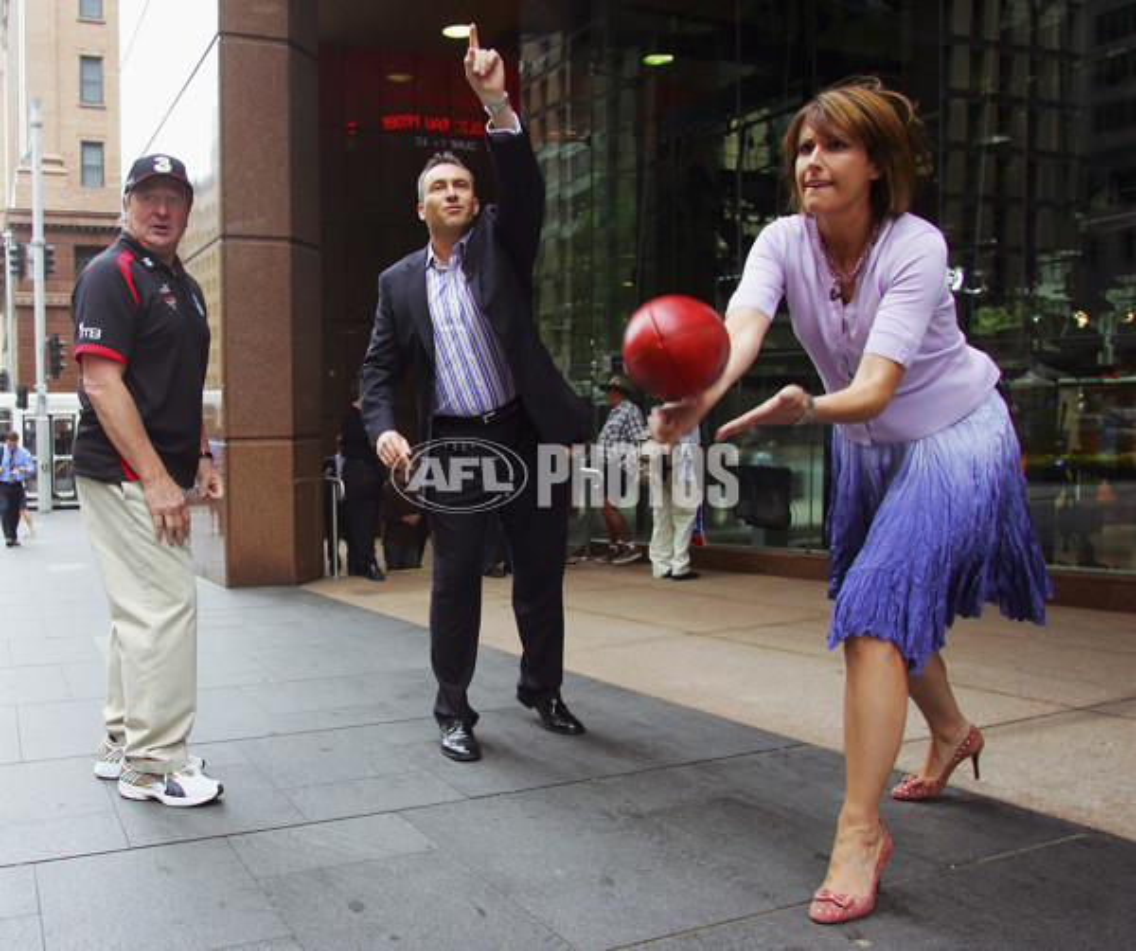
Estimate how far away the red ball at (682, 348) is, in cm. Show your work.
Endpoints: (622, 348), (730, 348)
Actual size ~ 22.4 cm
Size in pixels = 730 - 622 = 108 px
Focal length ~ 1080 px
Depth = focal length * actual size / size in pixels = 1080 * 22.4 / 108 = 224.0 cm
